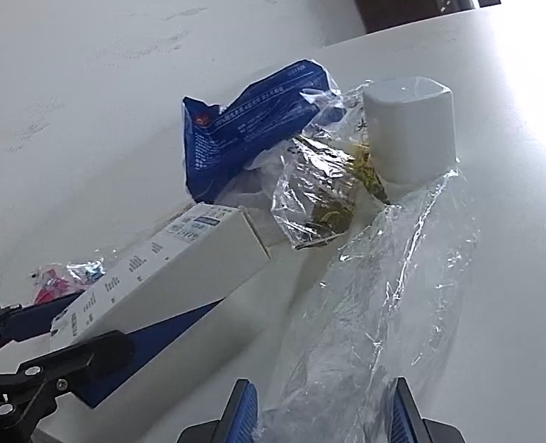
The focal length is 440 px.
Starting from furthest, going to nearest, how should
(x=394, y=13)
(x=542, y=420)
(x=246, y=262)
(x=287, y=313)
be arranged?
(x=394, y=13), (x=287, y=313), (x=246, y=262), (x=542, y=420)

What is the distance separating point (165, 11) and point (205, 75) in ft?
0.791

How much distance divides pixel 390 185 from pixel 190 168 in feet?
0.485

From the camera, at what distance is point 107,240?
543mm

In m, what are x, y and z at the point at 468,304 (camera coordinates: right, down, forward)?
(0.092, 0.038, 0.187)

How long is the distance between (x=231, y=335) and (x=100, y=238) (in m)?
0.388

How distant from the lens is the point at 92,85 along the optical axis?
0.941 m

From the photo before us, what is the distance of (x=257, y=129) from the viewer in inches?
12.74

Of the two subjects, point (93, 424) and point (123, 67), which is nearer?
point (93, 424)

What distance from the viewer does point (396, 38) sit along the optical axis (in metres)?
0.879

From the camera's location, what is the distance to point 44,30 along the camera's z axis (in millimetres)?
833

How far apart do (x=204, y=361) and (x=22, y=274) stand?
597 mm

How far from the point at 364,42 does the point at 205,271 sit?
38.21 inches

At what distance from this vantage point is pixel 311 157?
0.998 feet

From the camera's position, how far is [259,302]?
0.264m

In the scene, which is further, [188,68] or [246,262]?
[188,68]

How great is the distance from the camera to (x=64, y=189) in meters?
0.866

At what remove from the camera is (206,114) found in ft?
1.159

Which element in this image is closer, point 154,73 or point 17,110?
point 17,110

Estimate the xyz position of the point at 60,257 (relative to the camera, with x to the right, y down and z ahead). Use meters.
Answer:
(-0.331, 0.045, 0.615)

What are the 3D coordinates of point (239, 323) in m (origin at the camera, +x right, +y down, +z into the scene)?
(-0.021, 0.061, 0.255)

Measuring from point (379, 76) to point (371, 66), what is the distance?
0.110 meters

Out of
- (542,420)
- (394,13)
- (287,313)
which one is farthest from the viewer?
(394,13)
